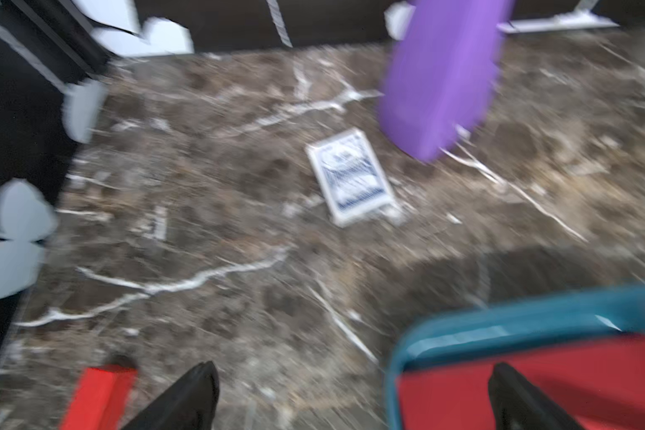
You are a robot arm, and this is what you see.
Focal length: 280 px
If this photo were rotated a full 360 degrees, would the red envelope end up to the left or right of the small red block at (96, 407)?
right
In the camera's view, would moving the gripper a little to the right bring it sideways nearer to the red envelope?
yes
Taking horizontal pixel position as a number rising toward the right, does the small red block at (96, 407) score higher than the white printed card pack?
no
